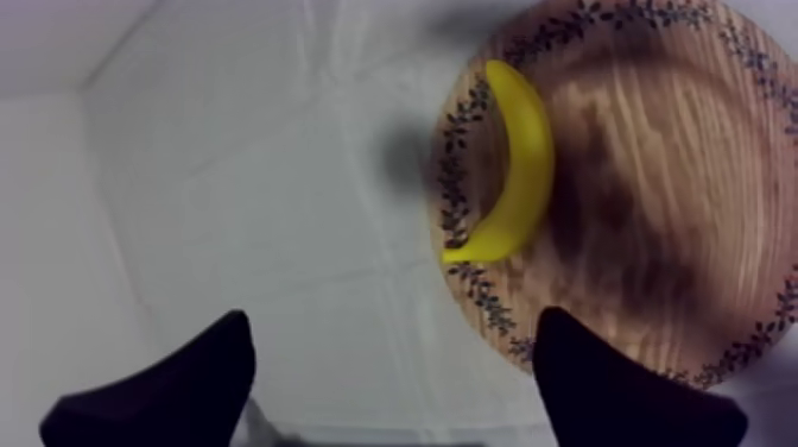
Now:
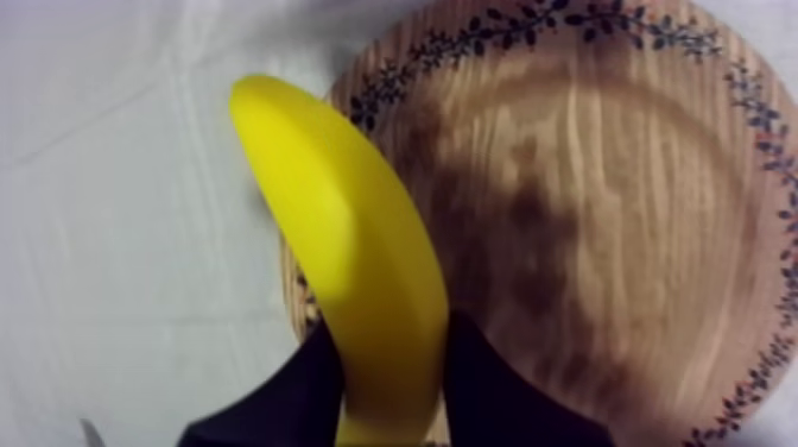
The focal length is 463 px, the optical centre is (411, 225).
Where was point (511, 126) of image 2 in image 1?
[578, 95]
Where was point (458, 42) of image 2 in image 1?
[534, 43]
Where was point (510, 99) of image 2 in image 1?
[574, 76]
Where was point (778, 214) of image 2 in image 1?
[784, 131]
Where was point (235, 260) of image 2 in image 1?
[392, 220]
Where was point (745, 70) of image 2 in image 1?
[733, 28]
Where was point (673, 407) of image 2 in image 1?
[735, 302]
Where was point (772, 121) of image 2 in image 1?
[763, 61]
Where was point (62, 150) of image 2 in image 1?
[235, 158]
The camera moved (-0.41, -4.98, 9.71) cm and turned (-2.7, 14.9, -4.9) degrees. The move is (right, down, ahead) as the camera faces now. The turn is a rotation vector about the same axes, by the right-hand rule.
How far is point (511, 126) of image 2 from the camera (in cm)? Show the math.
In image 1: (578, 95)
Lens distortion: too large to triangulate
Depth by eye ≈ 21.1 cm
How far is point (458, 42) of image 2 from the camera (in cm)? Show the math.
In image 1: (534, 43)
Lens distortion: too large to triangulate
Depth by eye ≈ 20.0 cm
